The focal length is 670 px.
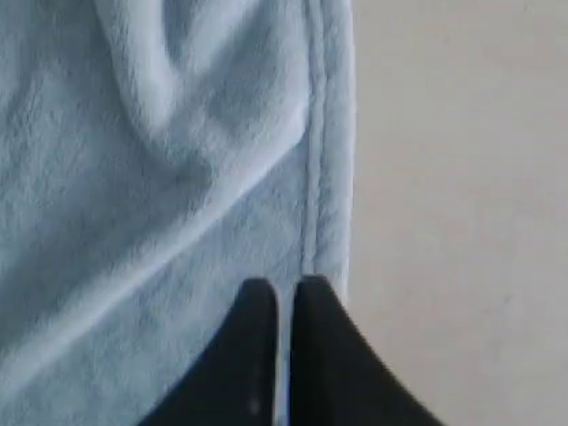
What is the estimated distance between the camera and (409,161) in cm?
32.6

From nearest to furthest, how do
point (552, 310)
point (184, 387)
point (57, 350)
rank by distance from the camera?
point (184, 387) < point (57, 350) < point (552, 310)

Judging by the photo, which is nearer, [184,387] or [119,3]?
[184,387]

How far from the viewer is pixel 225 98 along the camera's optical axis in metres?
0.302

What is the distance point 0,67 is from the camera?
27.7 centimetres

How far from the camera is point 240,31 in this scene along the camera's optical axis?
30.4cm

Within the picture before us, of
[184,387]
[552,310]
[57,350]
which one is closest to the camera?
[184,387]

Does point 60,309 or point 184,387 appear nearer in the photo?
point 184,387

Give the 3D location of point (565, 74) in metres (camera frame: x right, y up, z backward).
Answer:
(0.148, 0.073, -0.346)

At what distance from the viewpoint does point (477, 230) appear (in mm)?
335

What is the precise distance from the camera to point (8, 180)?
27.9 cm

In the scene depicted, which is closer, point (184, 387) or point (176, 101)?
point (184, 387)

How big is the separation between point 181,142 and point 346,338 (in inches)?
8.33

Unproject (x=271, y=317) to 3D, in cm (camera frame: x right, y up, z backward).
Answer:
(-0.2, -1.6, -10.4)

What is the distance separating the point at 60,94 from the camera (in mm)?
283

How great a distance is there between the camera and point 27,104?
0.280 meters

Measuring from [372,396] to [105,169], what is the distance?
227 millimetres

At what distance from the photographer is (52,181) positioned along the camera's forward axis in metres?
0.283

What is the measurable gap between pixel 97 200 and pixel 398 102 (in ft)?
0.487

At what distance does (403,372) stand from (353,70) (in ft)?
0.479

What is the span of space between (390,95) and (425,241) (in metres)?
0.073

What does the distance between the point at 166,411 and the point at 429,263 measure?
26.5 centimetres

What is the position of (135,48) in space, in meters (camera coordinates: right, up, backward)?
(-0.065, 0.072, -0.291)
